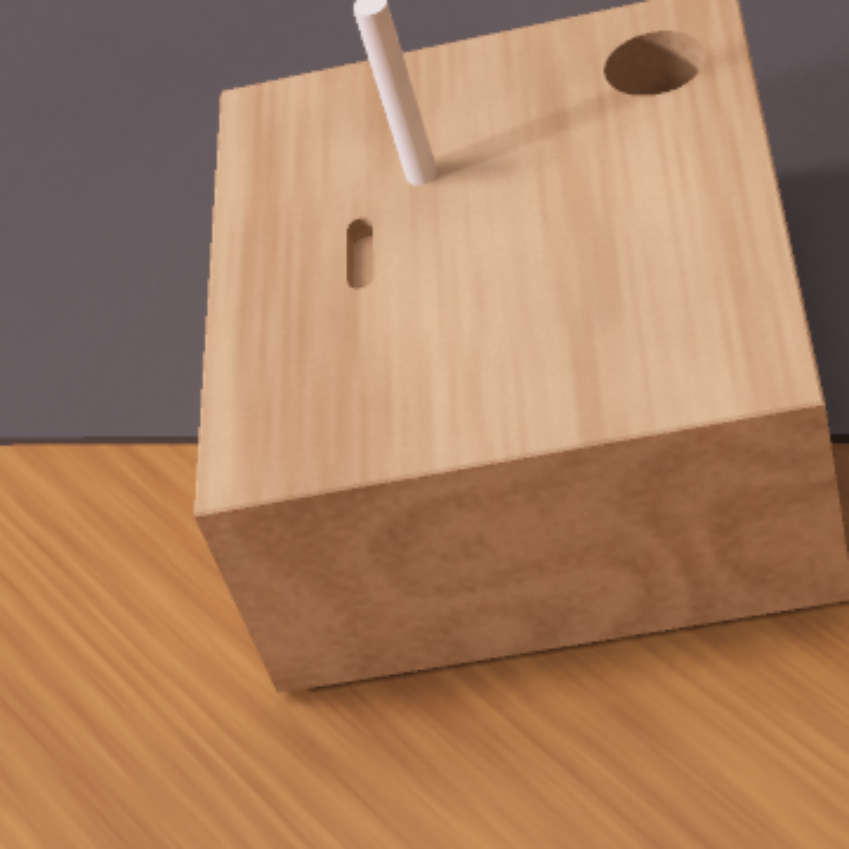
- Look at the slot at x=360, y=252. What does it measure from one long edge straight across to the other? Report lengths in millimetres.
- 5 mm
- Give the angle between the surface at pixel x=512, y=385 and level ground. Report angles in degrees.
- 0°
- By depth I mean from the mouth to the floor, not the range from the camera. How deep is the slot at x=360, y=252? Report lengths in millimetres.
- 5 mm
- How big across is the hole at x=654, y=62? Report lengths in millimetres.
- 20 mm
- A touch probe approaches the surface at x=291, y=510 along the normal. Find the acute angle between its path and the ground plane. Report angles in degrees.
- 2°
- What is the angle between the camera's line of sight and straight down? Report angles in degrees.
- 45°
